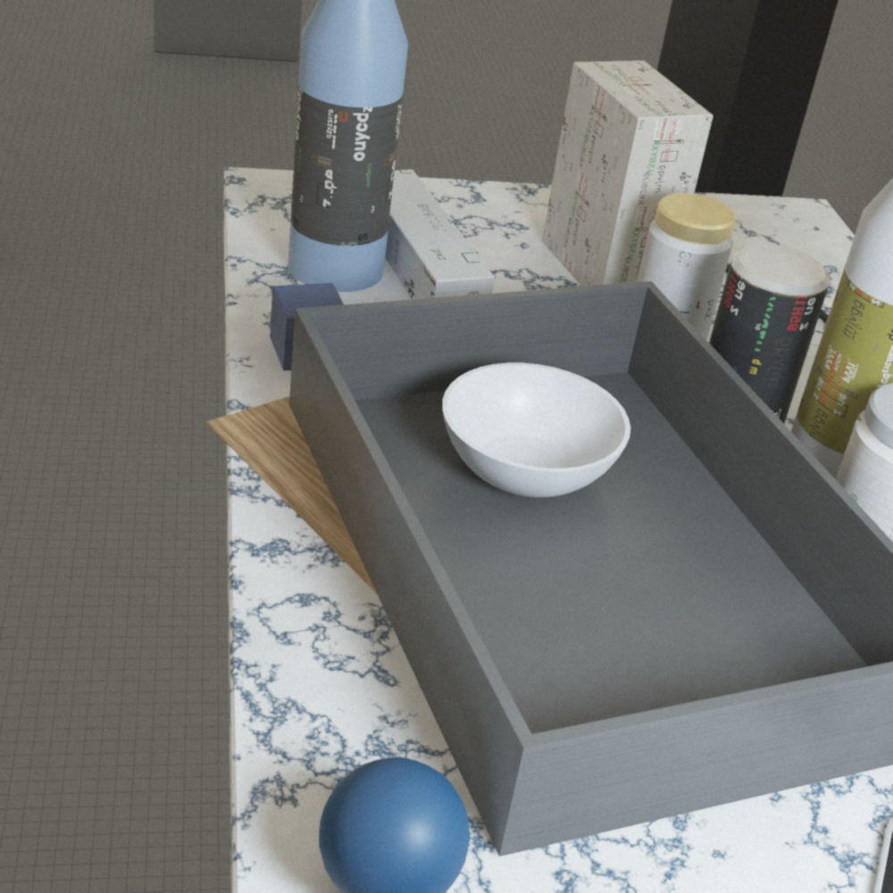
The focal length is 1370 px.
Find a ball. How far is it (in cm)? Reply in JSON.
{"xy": [394, 830], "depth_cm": 57.3}
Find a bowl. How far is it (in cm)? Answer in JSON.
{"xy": [534, 428], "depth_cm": 91.4}
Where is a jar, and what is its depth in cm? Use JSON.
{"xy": [689, 254], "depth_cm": 97.3}
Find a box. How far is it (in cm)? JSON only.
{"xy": [619, 166], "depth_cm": 103.0}
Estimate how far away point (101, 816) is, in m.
1.51
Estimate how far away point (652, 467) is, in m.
0.91
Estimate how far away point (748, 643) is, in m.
0.78
